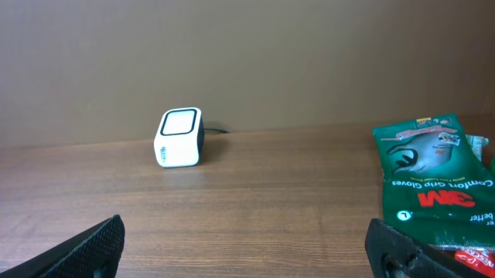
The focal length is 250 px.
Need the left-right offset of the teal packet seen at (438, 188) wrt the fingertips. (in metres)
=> Something like 0.267 metres to the right.
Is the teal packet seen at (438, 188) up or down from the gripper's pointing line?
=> Move down.
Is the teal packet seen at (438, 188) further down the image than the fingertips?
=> No.
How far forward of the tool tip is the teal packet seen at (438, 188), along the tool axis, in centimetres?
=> It's 21.4 centimetres.
